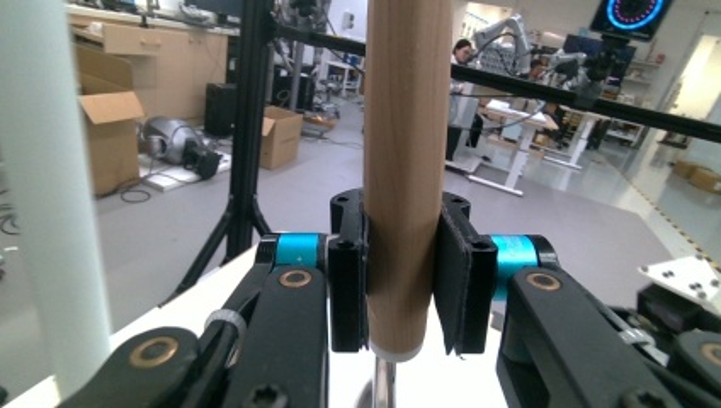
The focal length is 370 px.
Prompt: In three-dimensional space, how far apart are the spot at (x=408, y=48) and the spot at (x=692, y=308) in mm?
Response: roughly 374 mm

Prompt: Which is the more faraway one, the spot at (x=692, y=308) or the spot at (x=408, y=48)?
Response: It's the spot at (x=692, y=308).

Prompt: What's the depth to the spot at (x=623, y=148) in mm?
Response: About 5383 mm.

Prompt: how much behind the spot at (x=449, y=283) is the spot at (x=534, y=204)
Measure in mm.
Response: Around 2947 mm deeper.

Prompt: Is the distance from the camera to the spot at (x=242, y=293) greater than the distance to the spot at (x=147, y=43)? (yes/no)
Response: no

